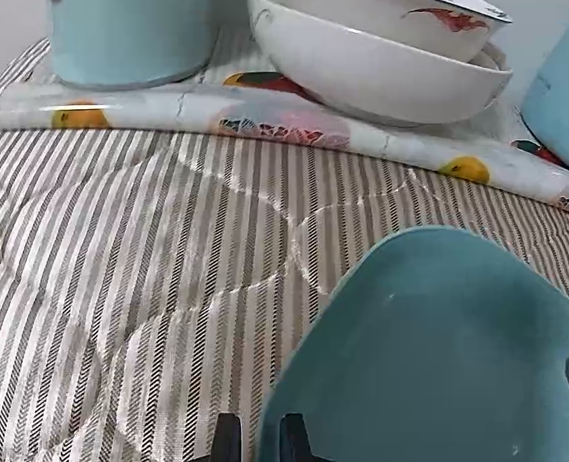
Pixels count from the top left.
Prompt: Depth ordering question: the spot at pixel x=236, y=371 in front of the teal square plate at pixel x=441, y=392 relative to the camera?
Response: Nope.

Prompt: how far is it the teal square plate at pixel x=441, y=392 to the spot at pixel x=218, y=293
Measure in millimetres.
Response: Approximately 104 millimetres.

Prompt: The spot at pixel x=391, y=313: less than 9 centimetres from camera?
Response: Nope.

